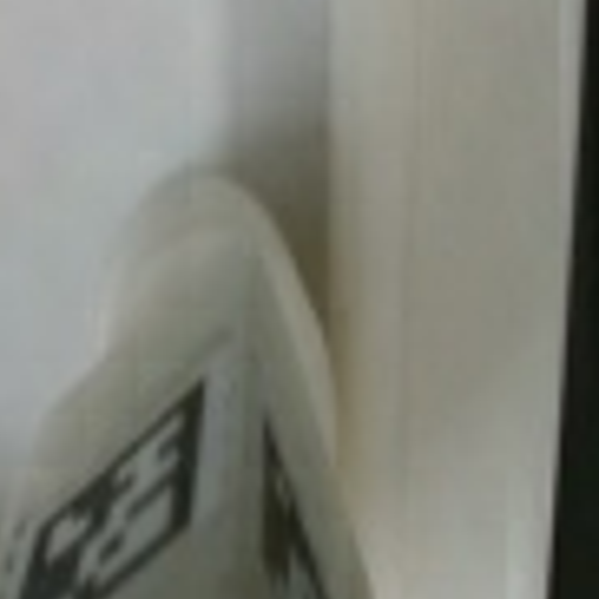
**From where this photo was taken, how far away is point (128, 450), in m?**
approximately 0.10m

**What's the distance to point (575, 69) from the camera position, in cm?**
approximately 14cm

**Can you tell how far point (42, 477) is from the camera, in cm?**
approximately 11cm

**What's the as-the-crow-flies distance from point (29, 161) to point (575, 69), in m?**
approximately 0.08m

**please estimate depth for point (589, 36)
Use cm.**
approximately 17cm

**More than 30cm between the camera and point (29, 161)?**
no

